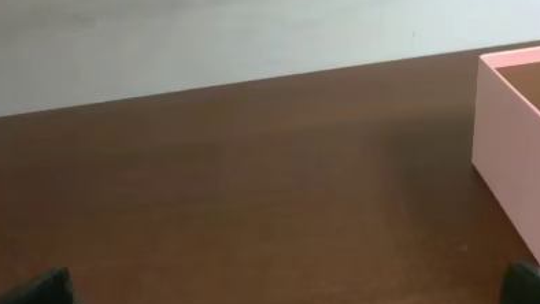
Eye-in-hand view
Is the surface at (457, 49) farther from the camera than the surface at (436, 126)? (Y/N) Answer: Y.
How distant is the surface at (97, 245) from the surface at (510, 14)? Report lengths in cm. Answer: 56.6 centimetres.
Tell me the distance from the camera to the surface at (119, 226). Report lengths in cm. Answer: 41.0 centimetres.
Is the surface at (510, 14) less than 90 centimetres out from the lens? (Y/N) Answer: Y.
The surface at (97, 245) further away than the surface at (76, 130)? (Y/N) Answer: N.
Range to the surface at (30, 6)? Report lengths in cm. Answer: 59.7 centimetres.
